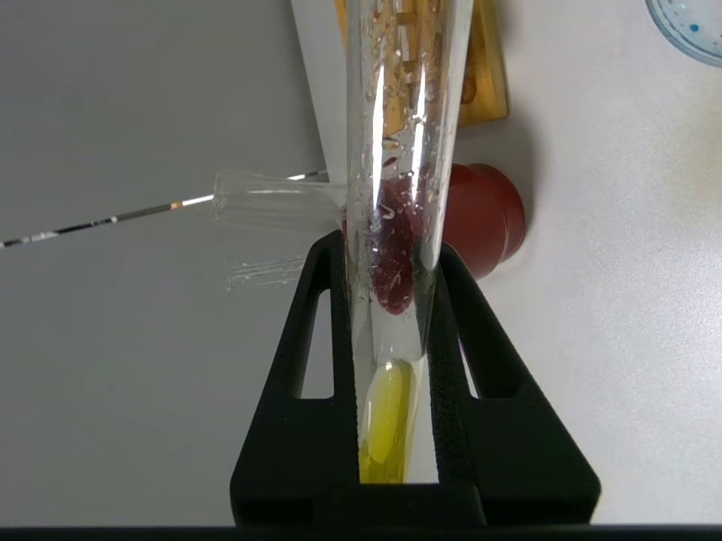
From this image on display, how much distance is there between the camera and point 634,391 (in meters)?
0.289

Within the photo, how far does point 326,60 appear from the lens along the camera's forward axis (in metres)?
0.424

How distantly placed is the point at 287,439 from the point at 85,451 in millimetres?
381

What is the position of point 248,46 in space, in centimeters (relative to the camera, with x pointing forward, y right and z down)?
(42.6, -10.1, -20.0)

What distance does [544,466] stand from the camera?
0.228ft

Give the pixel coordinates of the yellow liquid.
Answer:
[384,429]

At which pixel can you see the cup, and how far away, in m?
(485,217), 0.287 m

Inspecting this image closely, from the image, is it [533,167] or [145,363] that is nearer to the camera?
[533,167]

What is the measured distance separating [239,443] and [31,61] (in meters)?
0.354

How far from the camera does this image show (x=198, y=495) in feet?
1.413

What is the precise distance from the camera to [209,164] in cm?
41.5

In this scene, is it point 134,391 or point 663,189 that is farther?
point 134,391

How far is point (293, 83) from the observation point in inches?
17.95

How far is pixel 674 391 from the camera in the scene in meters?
0.270

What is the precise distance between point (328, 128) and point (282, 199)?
7.9 centimetres

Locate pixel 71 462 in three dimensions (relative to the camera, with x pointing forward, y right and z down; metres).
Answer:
(0.367, -0.226, 0.150)

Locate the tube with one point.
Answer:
(403, 135)

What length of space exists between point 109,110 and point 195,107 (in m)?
0.068

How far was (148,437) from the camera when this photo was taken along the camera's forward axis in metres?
0.401

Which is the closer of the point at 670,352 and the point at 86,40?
the point at 670,352
